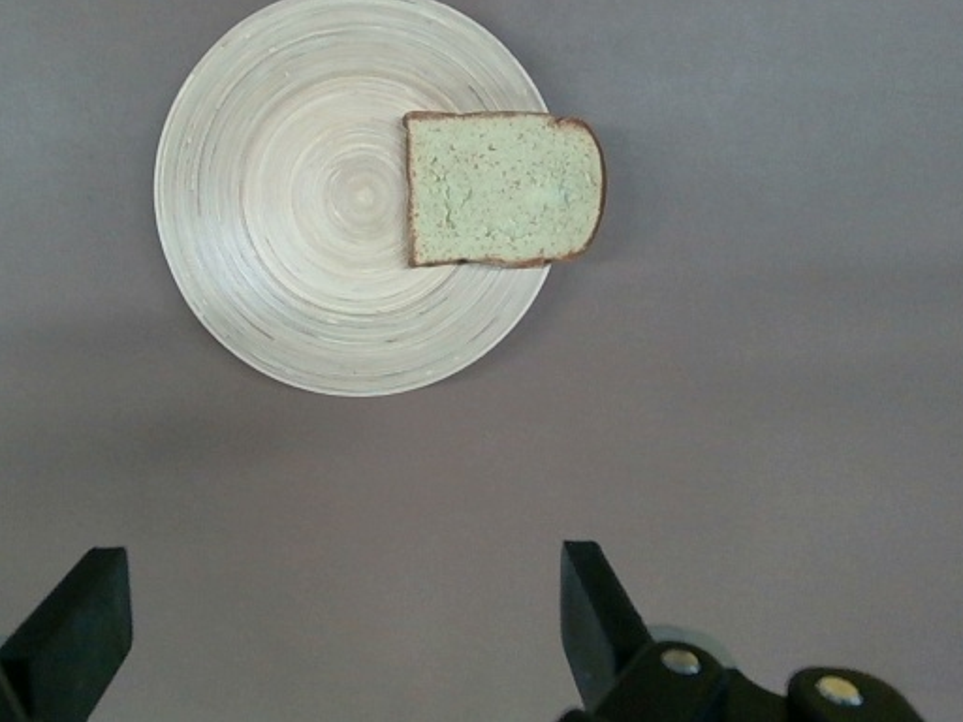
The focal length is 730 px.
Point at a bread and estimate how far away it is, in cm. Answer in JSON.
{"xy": [508, 185], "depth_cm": 52.1}
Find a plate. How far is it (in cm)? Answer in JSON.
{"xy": [283, 143], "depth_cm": 55.6}
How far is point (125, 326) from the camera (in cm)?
58.9
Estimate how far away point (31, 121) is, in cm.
56.7
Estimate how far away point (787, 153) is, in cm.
55.7
